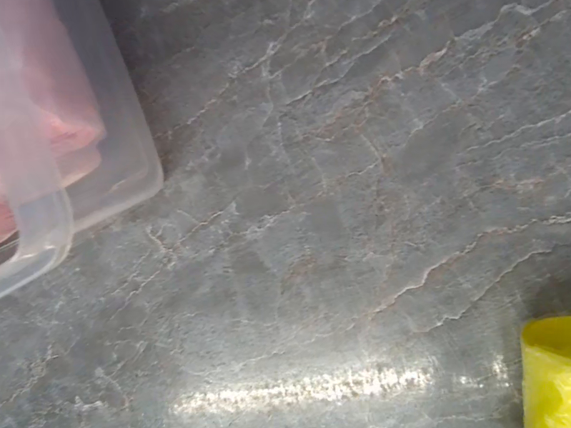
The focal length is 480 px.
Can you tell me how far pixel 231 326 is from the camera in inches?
9.80

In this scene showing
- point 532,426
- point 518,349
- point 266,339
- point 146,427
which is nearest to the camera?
point 532,426

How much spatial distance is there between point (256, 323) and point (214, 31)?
0.430 ft

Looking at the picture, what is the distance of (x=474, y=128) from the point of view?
199 millimetres

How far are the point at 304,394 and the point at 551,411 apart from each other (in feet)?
0.390

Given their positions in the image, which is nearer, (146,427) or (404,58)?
(404,58)

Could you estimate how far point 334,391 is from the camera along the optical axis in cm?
23.9

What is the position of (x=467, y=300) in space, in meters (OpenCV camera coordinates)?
(0.084, 0.037, 0.212)

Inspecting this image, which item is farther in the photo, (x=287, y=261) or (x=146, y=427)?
(x=146, y=427)

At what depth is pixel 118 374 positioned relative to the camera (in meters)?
0.275

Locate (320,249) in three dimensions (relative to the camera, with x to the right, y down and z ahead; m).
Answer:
(0.018, 0.016, 0.228)

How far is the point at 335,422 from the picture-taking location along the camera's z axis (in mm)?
242

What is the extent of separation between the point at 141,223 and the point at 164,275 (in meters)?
0.027

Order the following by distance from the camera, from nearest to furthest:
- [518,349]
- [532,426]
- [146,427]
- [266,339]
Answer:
[532,426] → [518,349] → [266,339] → [146,427]

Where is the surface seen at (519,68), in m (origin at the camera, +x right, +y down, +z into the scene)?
(0.096, -0.055, 0.190)

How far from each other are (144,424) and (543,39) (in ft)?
0.885

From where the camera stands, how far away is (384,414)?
234mm

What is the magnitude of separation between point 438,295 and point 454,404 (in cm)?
5.3

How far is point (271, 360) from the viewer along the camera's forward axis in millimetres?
246

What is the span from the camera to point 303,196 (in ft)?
0.740

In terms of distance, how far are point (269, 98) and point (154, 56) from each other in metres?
0.058

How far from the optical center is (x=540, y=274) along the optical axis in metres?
0.201

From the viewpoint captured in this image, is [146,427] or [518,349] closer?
[518,349]
